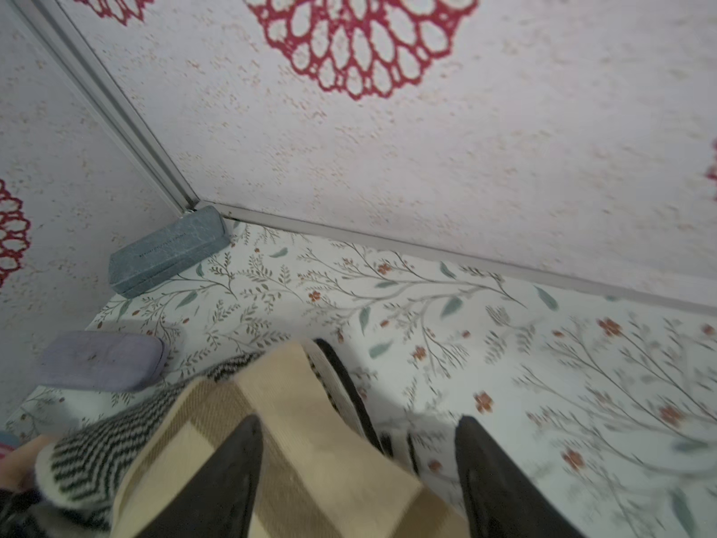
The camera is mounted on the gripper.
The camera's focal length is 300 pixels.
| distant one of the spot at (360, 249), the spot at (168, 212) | the spot at (168, 212) |
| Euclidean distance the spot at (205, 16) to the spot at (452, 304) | 377 millimetres |
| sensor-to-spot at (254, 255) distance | 440 millimetres |
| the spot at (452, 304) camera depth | 343 millimetres |
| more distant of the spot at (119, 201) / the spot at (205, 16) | the spot at (119, 201) |
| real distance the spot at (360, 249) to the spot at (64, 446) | 339 millimetres |
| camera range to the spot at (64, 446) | 260 millimetres |
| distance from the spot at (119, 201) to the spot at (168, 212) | 78 millimetres |
